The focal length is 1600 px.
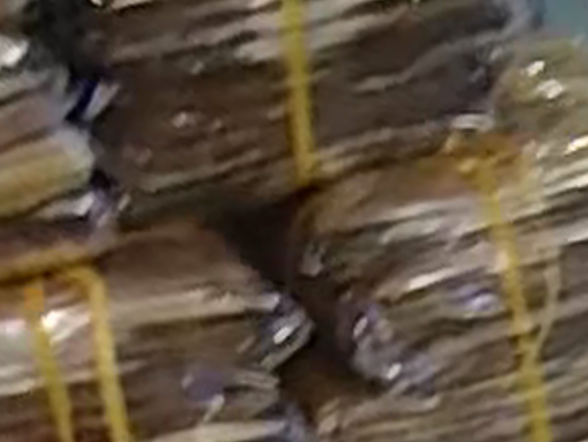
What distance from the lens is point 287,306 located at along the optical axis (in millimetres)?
1205

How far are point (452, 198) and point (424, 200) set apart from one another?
0.076 ft

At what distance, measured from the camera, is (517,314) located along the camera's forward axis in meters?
1.29

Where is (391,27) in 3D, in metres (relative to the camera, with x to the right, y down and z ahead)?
(0.076, -0.149, 1.246)

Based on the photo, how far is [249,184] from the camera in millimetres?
1286

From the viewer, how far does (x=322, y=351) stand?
1.25 meters

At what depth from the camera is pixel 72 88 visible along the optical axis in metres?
1.12

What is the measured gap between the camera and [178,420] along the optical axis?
48.05 inches

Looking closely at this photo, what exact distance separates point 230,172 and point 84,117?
0.412 feet

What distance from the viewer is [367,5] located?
1227 mm

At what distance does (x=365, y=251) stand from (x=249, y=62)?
169 mm

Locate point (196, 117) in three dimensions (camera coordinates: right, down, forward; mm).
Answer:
(-75, -79, 1243)

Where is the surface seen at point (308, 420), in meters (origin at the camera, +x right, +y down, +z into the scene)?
(0.011, 0.155, 1.242)

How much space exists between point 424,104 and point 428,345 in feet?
0.63

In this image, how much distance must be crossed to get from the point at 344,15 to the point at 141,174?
205mm

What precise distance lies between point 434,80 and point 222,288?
0.802ft

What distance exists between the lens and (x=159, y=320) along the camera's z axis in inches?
46.91

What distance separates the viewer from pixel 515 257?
1.28 meters
